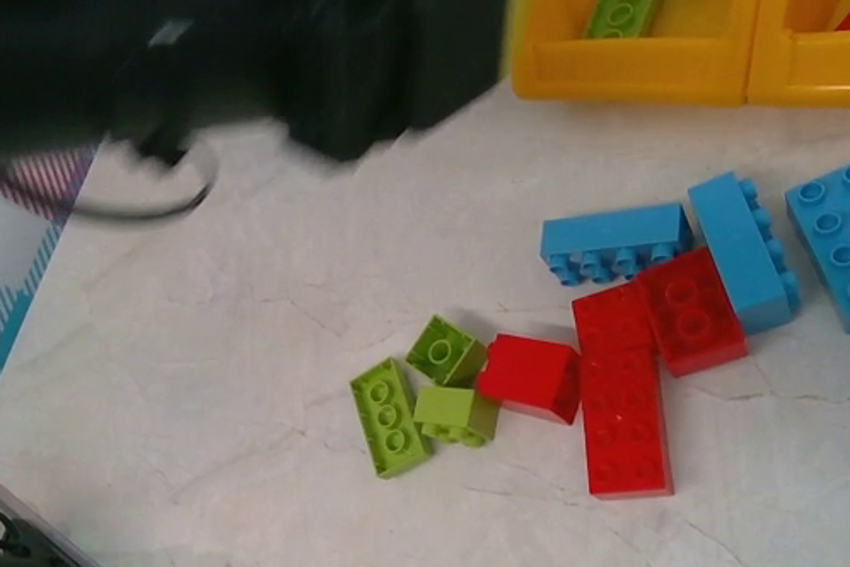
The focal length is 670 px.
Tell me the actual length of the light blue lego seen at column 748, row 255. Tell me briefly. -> Around 6.9 cm, longest side.
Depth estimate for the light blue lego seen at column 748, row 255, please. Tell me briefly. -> 27.2 cm, roughly.
